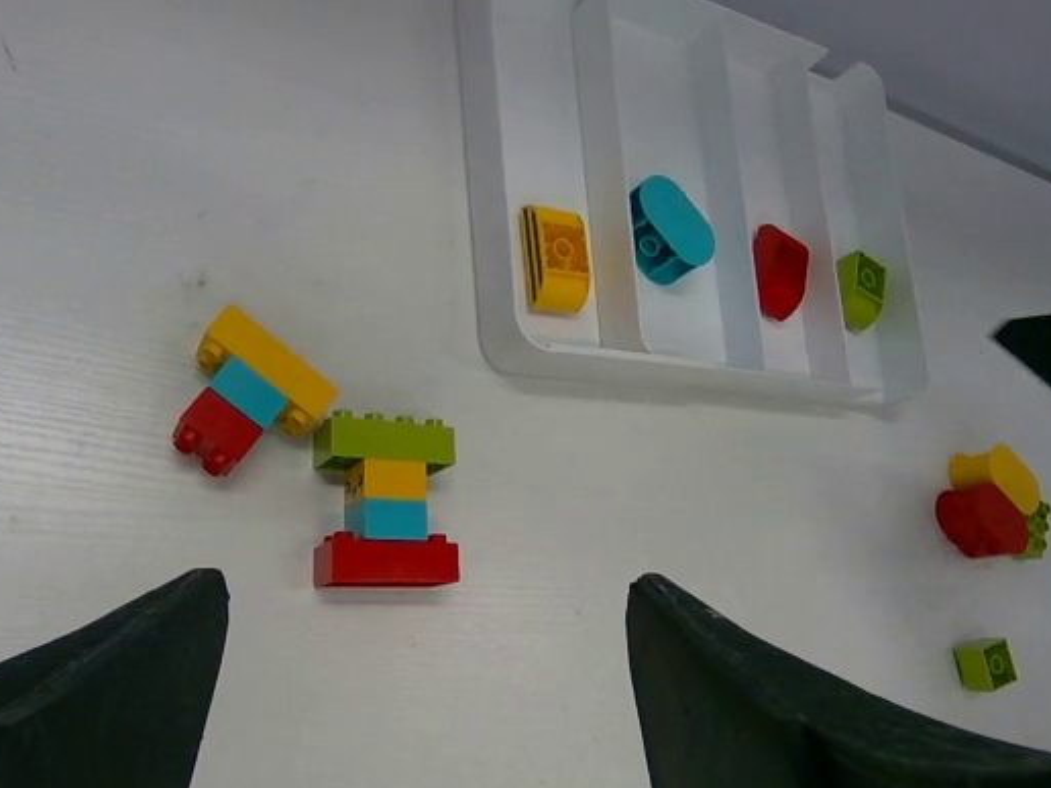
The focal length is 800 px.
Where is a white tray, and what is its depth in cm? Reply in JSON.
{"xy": [605, 92], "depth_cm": 49.2}
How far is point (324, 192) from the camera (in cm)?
41.9
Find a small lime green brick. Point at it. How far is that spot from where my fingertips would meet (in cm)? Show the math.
Where the fingertips would meet: pixel (420, 588), depth ≈ 14.9 cm
Small lime green brick: pixel (984, 666), depth ≈ 55.2 cm
Ahead = object depth - fingertip depth = 55.2 - 14.9 = 40.3 cm
Right of the fingertips ≈ 38.1 cm
Down from the fingertips ≈ 10.2 cm
Total distance = sqrt(ahead^2 + right^2 + down^2) = sqrt(40.3^2 + 38.1^2 + 10.2^2) = 56.4 cm
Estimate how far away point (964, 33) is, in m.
0.609
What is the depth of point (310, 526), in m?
0.384
